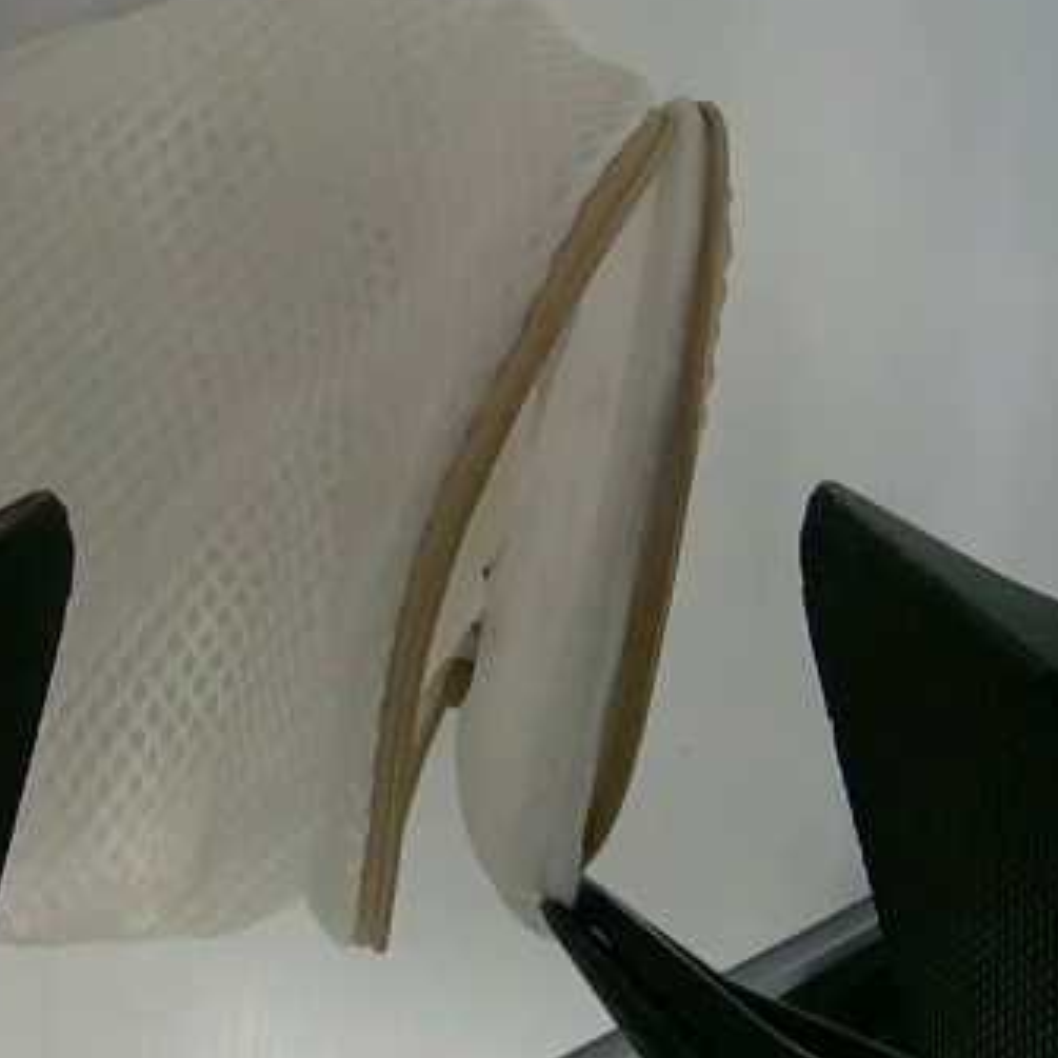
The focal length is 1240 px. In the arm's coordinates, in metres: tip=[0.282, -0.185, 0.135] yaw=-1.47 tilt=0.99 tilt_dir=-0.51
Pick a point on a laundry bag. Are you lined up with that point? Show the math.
Laundry bag: pixel (168, 415)
Going straight down, the gripper lands at: (135, 430)
Error right in the picture ≈ 0.005 m
Error up in the picture ≈ 0.002 m
Picture right, in the arm's axes = (cos(yaw), sin(yaw)) = (cos(-1.47), sin(-1.47)) = (0.101, -0.995)
Picture up, in the arm's axes = (-sin(yaw), cos(yaw)) = (0.995, 0.101)
Move = error right · picture right + error up · picture up = 0.005 · (0.101, -0.995) + 0.002 · (0.995, 0.101) = (0.002, -0.005) m
Goal = tip + move = (0.282, -0.185) + (0.002, -0.005) = (0.284, -0.190) m
Length of the move = √(0.002² + (-0.005)²) = 0.005 m
Lined up (within 0.02 m)? 0.005 < 0.02, so yes
